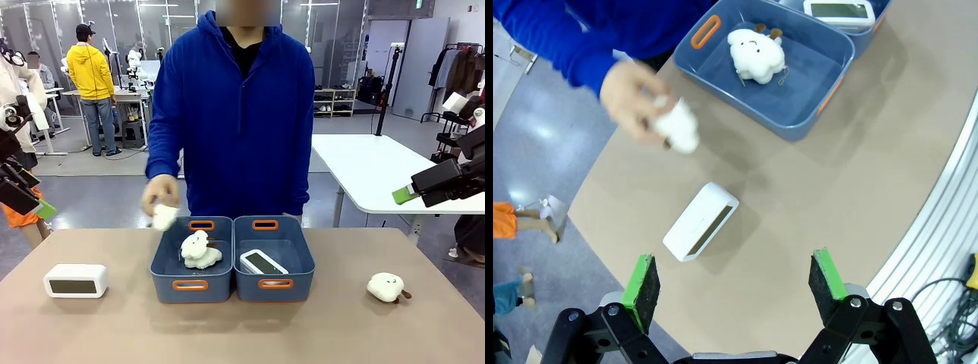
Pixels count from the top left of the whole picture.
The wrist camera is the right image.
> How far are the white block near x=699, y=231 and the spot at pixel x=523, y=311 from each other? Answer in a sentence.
In the real scene, the white block near x=699, y=231 and the spot at pixel x=523, y=311 are separated by 266.0 cm, point to point.
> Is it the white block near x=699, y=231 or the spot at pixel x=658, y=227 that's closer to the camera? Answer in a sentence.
Of the two, the white block near x=699, y=231 and the spot at pixel x=658, y=227, the one nearest the camera is the white block near x=699, y=231.
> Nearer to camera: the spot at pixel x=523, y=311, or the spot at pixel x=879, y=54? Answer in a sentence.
Out of the spot at pixel x=523, y=311 and the spot at pixel x=879, y=54, closest to the camera is the spot at pixel x=879, y=54.
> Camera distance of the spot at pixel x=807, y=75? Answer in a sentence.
In camera coordinates, the spot at pixel x=807, y=75 has a depth of 46.9 cm.
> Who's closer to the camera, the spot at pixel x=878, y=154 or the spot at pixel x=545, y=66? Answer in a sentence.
In the depth comparison of the spot at pixel x=878, y=154 and the spot at pixel x=545, y=66, the closer one is the spot at pixel x=878, y=154.
